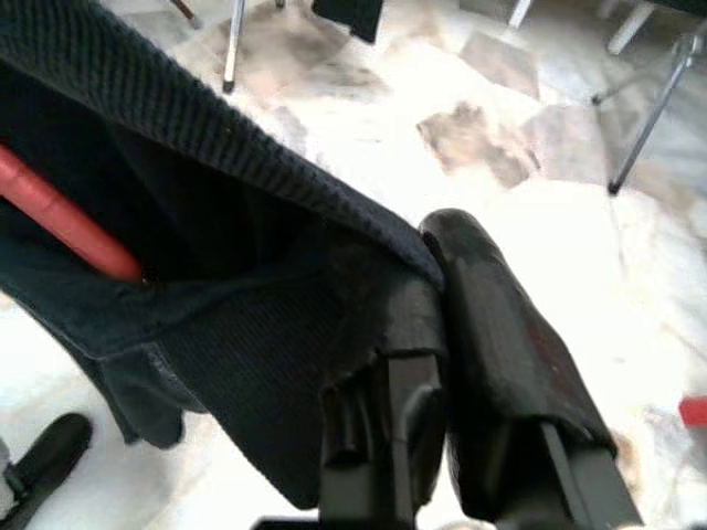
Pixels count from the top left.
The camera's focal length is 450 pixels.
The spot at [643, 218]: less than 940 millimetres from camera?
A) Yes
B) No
B
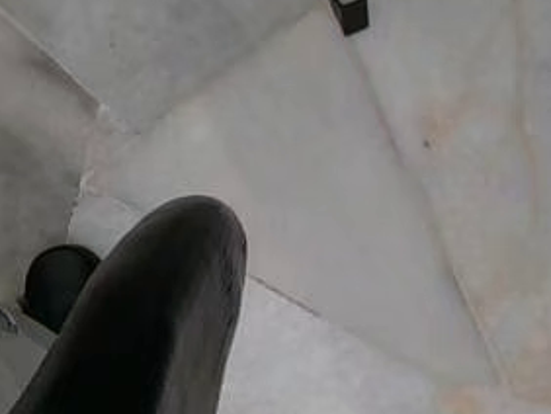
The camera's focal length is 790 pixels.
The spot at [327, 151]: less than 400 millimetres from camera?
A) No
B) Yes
A
